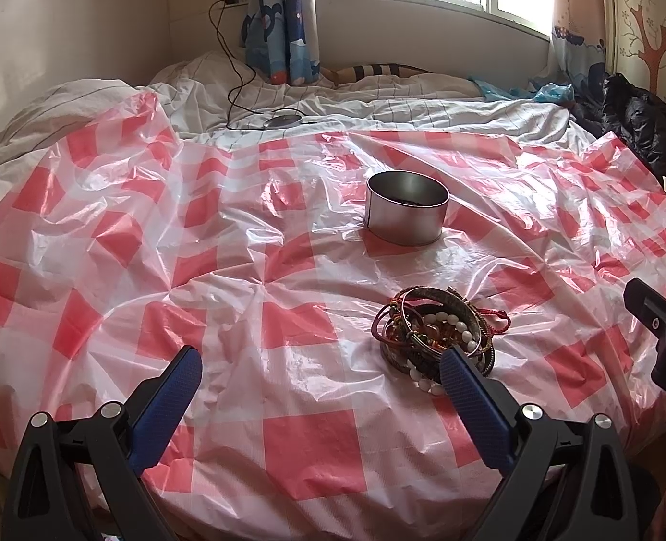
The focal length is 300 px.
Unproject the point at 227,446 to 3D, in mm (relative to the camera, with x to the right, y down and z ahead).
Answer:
(-63, 108, 150)

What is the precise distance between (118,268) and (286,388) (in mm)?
200

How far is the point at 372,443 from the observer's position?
15.3 centimetres

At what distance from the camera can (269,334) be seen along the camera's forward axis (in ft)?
0.699

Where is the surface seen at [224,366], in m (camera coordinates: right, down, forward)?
(-0.078, 0.070, 0.197)

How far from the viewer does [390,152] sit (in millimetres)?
483

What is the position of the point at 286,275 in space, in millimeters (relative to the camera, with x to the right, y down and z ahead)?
(-46, 5, 294)

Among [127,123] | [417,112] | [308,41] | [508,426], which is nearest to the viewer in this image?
[508,426]

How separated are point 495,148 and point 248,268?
1.830ft

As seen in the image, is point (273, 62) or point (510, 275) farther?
point (273, 62)

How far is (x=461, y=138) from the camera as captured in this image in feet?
1.746

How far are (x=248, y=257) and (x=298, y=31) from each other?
887 millimetres

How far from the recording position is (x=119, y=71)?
59.3 cm

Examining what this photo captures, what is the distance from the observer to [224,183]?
39.2 centimetres

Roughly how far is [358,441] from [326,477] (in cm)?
2.9

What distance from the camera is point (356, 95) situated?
0.825 metres

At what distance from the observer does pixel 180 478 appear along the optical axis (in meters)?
0.130

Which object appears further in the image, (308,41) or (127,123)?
(308,41)

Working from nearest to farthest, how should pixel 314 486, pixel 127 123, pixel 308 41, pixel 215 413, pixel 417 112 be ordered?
pixel 314 486, pixel 215 413, pixel 127 123, pixel 417 112, pixel 308 41

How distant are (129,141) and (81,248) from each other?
0.738 feet

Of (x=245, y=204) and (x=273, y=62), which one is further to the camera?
(x=273, y=62)

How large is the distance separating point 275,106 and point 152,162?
54.7 centimetres

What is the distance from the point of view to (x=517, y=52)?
87.6 centimetres
